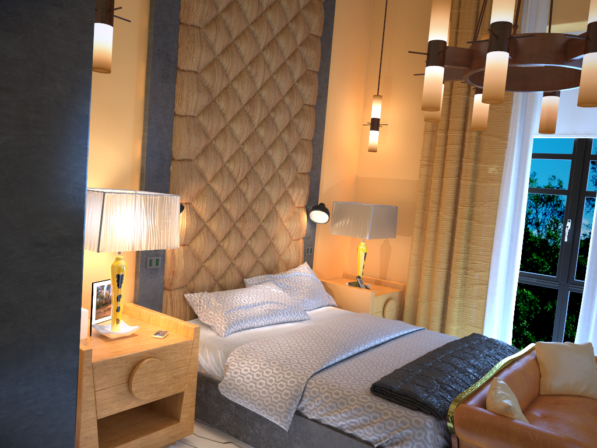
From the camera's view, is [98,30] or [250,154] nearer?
[98,30]

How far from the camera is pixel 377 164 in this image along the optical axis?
5190 mm

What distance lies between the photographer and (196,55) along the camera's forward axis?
3.42 metres

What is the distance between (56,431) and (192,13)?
2664mm

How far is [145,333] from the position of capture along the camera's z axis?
294 cm

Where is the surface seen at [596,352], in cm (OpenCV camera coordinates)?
(224, 88, 389)

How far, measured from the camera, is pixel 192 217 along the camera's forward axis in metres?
3.57

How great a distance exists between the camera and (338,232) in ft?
15.3

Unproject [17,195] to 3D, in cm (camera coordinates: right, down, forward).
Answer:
(-84, -12, 155)

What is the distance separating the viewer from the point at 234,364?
2978 mm

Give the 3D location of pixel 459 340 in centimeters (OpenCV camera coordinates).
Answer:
(107, 71, 344)

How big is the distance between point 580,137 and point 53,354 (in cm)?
422

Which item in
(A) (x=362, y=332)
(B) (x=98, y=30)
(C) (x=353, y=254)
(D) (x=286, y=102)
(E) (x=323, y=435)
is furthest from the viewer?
(C) (x=353, y=254)

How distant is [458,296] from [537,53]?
2643 millimetres

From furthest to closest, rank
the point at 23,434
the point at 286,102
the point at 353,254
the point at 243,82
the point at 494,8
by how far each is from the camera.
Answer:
the point at 353,254 > the point at 286,102 > the point at 243,82 > the point at 494,8 > the point at 23,434

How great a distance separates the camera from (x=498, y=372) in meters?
2.85

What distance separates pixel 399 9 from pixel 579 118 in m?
1.97

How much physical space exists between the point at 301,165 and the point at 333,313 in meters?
1.29

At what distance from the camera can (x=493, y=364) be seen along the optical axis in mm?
3089

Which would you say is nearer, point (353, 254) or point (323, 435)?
point (323, 435)

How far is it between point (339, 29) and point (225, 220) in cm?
224

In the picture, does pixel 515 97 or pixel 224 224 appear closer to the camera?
pixel 224 224

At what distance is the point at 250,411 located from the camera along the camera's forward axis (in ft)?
9.59
